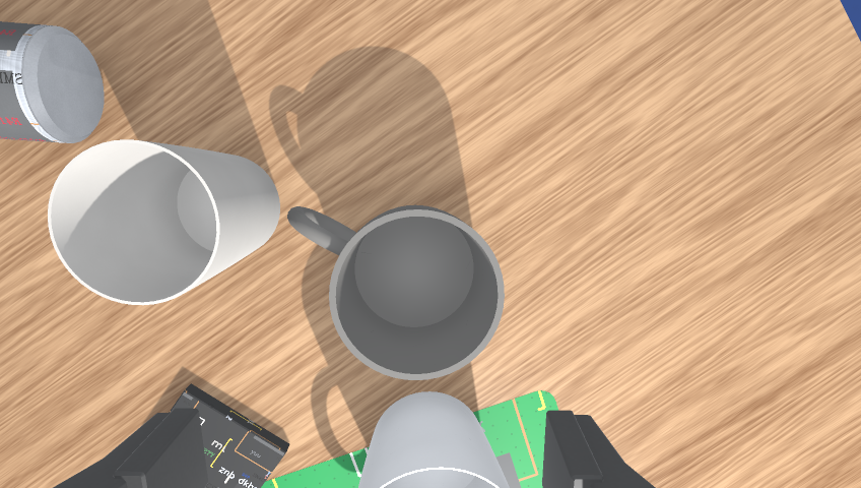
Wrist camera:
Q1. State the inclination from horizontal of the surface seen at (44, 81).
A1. approximately 90 degrees

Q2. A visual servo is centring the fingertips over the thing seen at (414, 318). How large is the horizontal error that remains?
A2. approximately 0.016m

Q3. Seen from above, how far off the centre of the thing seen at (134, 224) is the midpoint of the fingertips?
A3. approximately 0.121m

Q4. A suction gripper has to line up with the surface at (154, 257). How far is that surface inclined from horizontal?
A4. approximately 89 degrees

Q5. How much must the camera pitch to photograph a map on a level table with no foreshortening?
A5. approximately 9 degrees

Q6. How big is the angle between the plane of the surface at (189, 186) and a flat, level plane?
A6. approximately 0 degrees

